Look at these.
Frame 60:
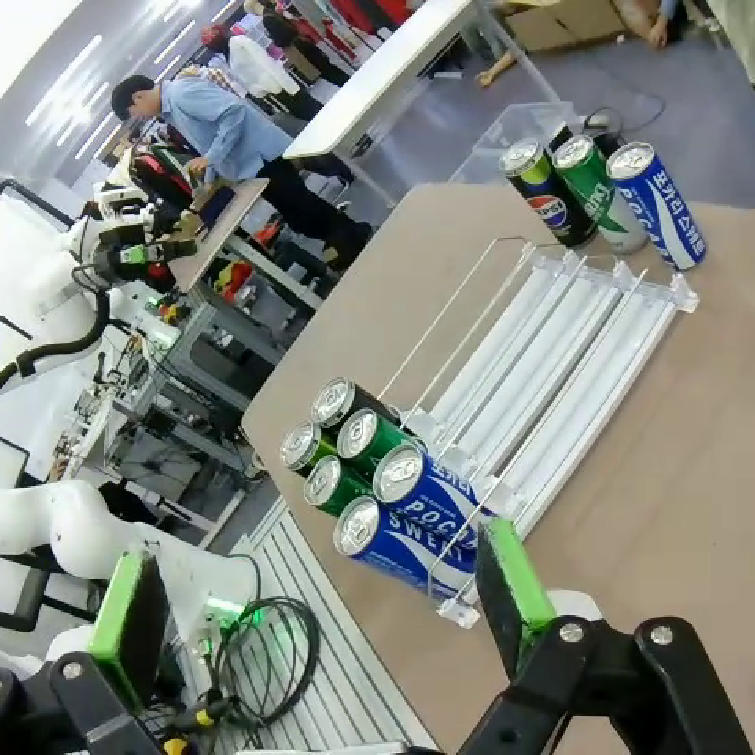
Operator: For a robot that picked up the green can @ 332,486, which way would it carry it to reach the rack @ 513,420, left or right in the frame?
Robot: right
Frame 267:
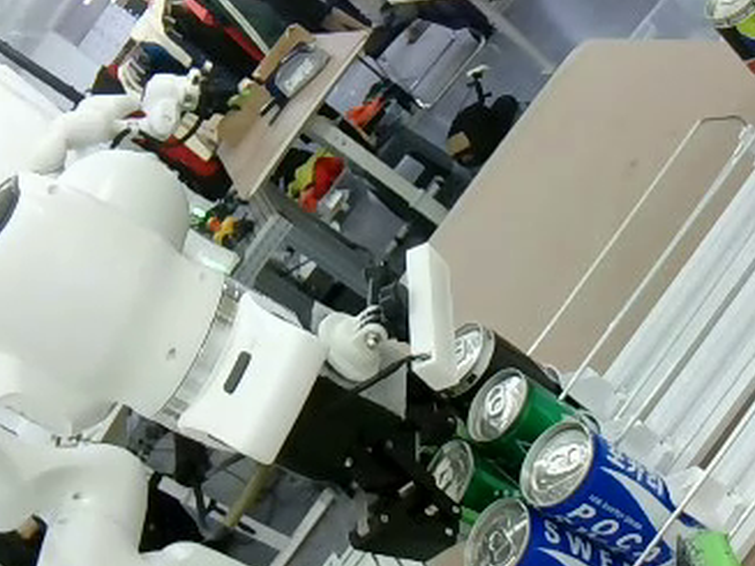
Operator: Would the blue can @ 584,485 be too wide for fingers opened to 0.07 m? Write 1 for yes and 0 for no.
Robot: 0
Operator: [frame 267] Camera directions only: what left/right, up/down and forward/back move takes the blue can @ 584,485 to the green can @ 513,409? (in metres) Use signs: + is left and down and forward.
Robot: [+0.037, -0.034, +0.073]
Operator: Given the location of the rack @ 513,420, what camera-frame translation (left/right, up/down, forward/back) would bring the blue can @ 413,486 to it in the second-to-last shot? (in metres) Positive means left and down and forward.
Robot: [-0.118, -0.042, +0.143]
